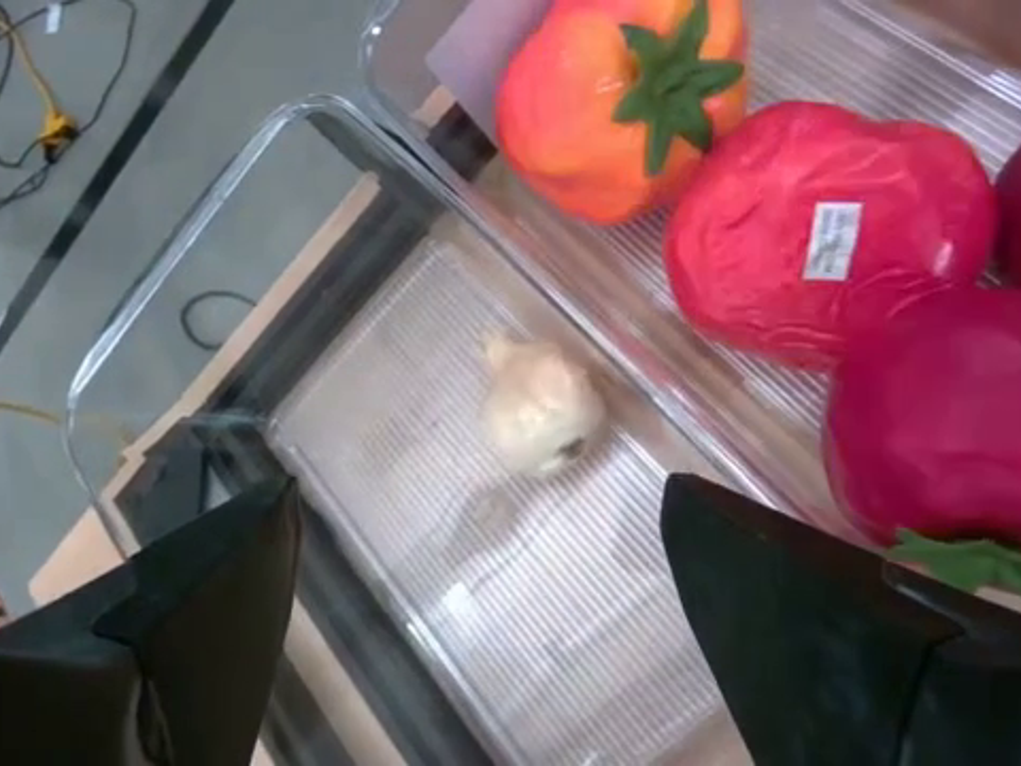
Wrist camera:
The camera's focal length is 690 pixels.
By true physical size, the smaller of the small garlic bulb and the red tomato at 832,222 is the small garlic bulb.
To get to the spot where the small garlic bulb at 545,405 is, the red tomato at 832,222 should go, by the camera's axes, 6.3 cm to the left, 4.8 cm down and 5.9 cm forward.
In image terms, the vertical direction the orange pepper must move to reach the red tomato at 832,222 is down.
